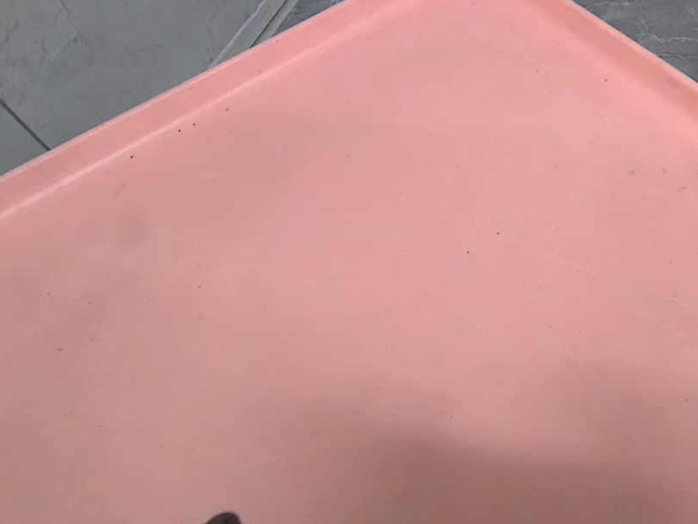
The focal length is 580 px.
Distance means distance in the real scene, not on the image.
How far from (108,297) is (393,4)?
0.174 meters

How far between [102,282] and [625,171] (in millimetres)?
195

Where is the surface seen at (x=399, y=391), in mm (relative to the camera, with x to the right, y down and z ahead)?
(16, 36, 180)

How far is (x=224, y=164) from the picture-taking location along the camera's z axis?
268 millimetres

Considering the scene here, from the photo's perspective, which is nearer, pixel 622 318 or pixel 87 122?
pixel 622 318

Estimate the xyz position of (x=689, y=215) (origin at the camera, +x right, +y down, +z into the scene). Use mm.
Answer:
(113, -14, 173)

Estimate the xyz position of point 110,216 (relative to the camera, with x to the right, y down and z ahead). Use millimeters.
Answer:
(-88, -18, 273)

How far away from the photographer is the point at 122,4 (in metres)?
0.350

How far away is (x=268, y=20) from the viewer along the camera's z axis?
387 mm

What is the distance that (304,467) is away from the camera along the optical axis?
7.05 inches

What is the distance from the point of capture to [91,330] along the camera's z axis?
0.240 metres

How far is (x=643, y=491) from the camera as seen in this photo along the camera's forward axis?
0.137 meters

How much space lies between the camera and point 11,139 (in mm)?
320

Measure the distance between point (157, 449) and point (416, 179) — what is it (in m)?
0.114

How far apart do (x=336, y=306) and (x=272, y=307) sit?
0.023 m

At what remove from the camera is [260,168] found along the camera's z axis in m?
0.258

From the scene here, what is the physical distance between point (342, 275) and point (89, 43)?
0.207 m

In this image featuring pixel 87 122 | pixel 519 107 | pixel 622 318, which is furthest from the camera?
pixel 87 122

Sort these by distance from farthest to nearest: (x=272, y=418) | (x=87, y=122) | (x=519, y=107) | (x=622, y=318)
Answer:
(x=87, y=122)
(x=519, y=107)
(x=272, y=418)
(x=622, y=318)

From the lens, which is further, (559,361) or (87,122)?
(87,122)

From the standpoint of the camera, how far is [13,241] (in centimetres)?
28.5

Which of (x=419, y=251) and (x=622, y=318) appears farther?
(x=419, y=251)

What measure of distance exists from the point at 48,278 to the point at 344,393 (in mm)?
134
